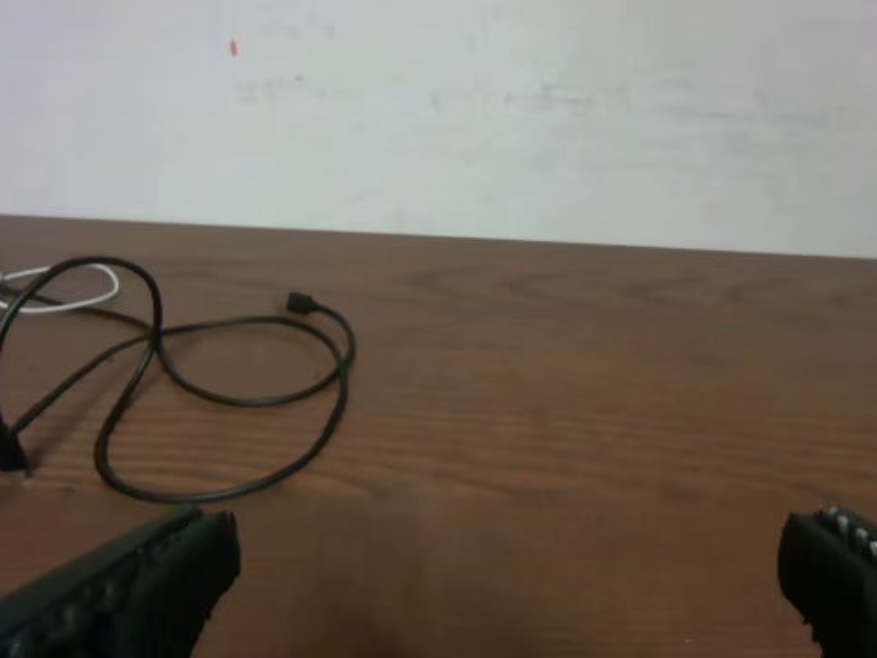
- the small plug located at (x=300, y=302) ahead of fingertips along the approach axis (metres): 0.36
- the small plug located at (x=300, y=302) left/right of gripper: left
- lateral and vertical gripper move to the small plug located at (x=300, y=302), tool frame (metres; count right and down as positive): (-0.17, 0.11)
